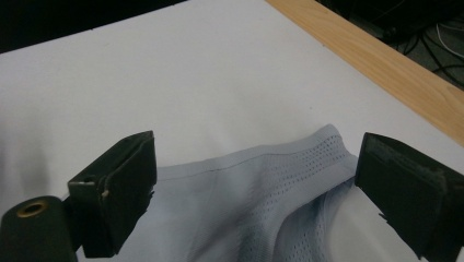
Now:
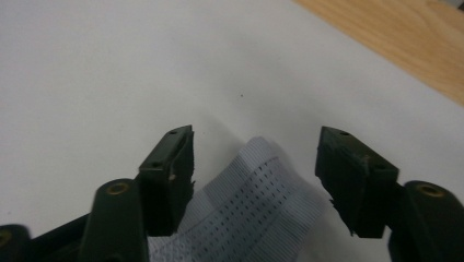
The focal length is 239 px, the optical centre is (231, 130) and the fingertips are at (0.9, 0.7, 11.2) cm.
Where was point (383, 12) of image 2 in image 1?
[414, 87]
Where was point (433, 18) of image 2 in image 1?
[451, 97]
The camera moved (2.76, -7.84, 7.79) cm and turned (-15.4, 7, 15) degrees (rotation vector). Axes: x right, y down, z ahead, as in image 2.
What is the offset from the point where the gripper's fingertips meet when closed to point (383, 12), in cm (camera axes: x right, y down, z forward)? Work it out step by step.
In image 1: (414, 87)
Lens distortion: small
Corrected for the turn = (414, 87) rotated by (15.4, -7, -15) degrees = (363, -23)
Parallax in y = -23 − 12 = -35 px
Pixels from centre = -23 − 130 = -153 px
Depth = (focal length × move down − pixels from centre × move ahead) / parallax = (239 × (-7.84) − (-153) × 7.79) / (-35) = (-1873.76 − (-1191.87)) / (-35) = -681.89 / (-35) = 19.5 cm
Right of the camera ≈ 12.6 cm
Down from the camera ≈ -9.8 cm
Offset = (right, down, depth) − fingertips = (12.6, -9.8, 19.5) − (0.9, 0.7, 11.2) = (11.7, -10.5, 8.3) cm
Would the fingertips close on that exact spot? no
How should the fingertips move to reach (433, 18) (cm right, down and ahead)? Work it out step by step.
In image 1: (451, 97)
Lens distortion: small
Corrected for the turn = (451, 97) rotated by (15.4, -7, -15) degrees = (398, -20)
Parallax in y = -20 − 18 = -38 px
Pixels from centre = -20 − 130 = -150 px
Depth = (focal length × move down − pixels from centre × move ahead) / parallax = (239 × (-7.84) − (-150) × 7.79) / (-38) = (-1873.76 − (-1168.5)) / (-38) = -705.26 / (-38) = 18.6 cm
Right of the camera ≈ 15.9 cm
Down from the camera ≈ -8.9 cm
Offset = (right, down, depth) − fingertips = (15.9, -8.9, 18.6) − (0.9, 0.7, 11.2) = (15.0, -9.6, 7.4) cm
Would the fingertips close on that exact spot? no
